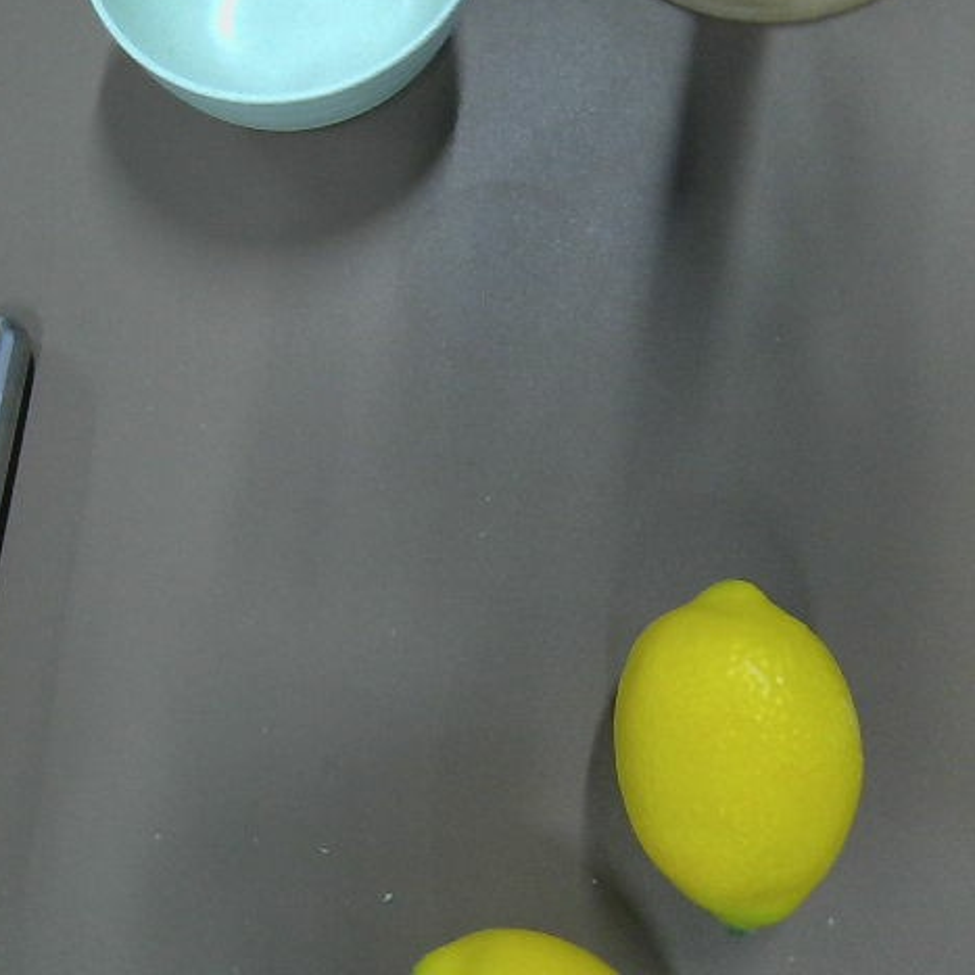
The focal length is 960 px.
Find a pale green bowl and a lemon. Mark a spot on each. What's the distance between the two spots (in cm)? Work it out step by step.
Pale green bowl: pixel (270, 51), depth ≈ 35.9 cm
Lemon: pixel (740, 740), depth ≈ 24.6 cm
Gap in the image plane ≈ 25.9 cm
Depth gap = 35.9 − 24.6 = 11.3 cm
Distance = √(gap in the image plane² + depth gap²) = √(25.9² + 11.3²) = 28.3 cm
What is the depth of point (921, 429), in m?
0.31
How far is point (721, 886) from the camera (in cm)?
24.9
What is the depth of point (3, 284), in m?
0.36
